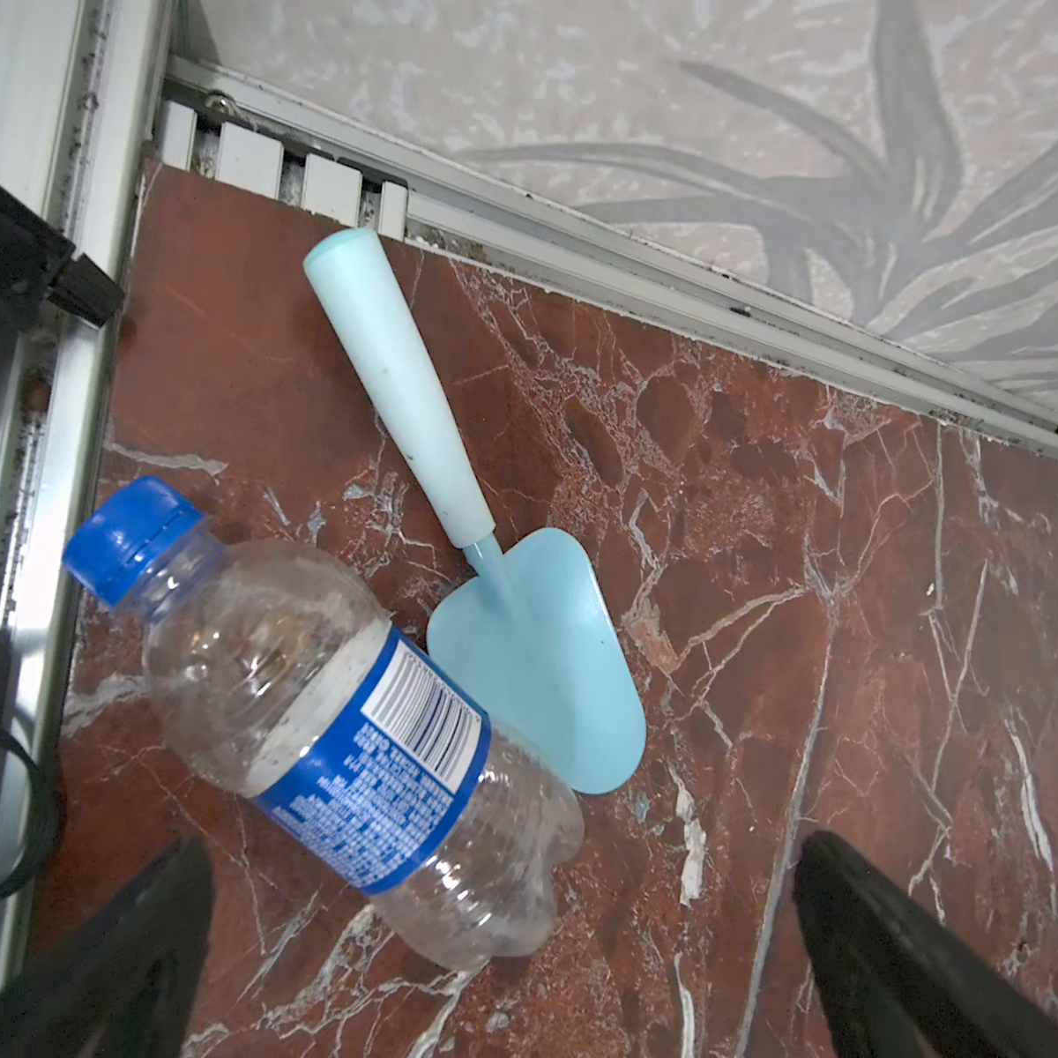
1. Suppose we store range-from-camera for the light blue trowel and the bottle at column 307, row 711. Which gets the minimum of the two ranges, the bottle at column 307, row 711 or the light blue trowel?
The bottle
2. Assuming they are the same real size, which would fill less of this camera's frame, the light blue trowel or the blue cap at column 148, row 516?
The light blue trowel
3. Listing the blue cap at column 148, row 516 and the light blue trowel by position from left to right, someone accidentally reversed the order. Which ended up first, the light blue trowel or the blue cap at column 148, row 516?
The light blue trowel
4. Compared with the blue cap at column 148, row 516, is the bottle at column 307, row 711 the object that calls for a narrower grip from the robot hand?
No
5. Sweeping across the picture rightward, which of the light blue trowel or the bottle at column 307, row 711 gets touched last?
The light blue trowel
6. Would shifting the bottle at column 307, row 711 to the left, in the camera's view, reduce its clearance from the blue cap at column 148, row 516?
Yes
